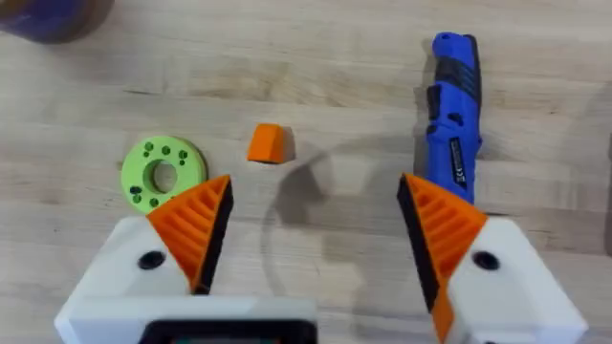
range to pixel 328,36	39.1 centimeters.
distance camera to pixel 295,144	39.0 centimeters.
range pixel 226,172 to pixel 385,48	22.5 centimeters.
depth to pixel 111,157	40.0 centimeters.
